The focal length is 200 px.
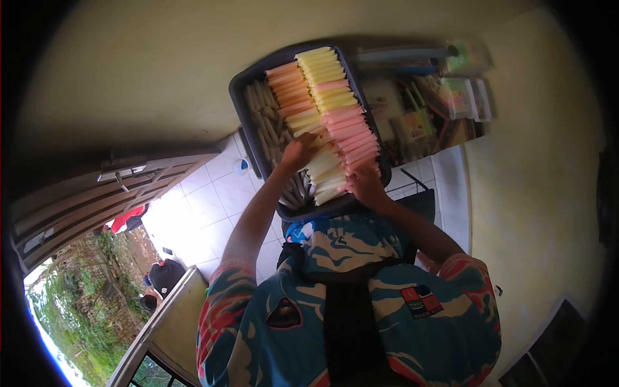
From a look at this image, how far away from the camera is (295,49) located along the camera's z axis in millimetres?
477

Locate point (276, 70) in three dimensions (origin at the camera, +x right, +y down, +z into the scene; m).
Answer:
(-0.107, -0.392, 0.528)

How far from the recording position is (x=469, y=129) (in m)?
0.68

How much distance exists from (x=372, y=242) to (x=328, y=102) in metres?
0.41

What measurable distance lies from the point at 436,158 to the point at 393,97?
3.200 ft

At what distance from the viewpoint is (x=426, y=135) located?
0.67 meters

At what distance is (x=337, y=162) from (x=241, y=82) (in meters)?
0.38

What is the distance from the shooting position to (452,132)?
678 millimetres

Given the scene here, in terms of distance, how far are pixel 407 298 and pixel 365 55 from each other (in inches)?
25.46

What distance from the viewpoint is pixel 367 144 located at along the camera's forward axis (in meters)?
0.54

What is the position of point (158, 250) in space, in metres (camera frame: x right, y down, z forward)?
(-2.015, 0.728, 1.987)

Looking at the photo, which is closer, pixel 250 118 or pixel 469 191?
pixel 250 118

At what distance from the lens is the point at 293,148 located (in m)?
0.52

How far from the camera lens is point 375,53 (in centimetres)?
49.4

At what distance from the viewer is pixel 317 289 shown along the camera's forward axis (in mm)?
268

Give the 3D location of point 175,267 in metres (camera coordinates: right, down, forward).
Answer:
(-1.457, 0.780, 1.677)

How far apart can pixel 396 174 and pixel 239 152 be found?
115.0 centimetres

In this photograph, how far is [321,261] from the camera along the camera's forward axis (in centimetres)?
36.1

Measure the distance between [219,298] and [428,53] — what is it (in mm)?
925
